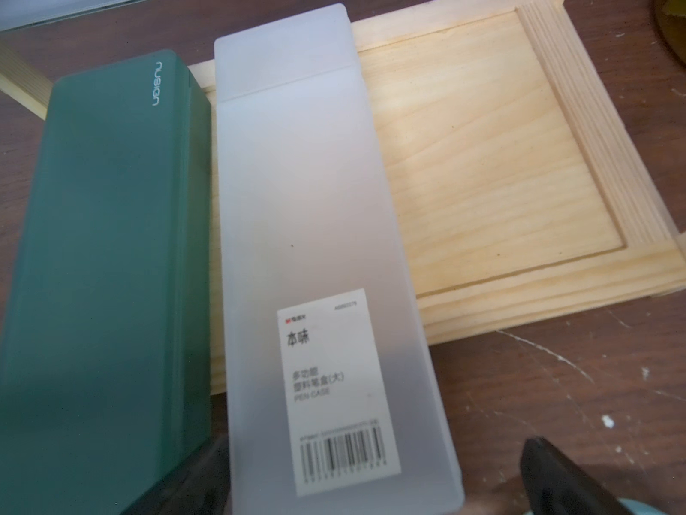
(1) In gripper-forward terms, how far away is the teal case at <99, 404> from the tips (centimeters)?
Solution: 1.1
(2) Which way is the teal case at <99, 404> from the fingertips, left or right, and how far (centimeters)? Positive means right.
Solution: -10.1
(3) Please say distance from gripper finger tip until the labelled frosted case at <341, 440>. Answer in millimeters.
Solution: 13
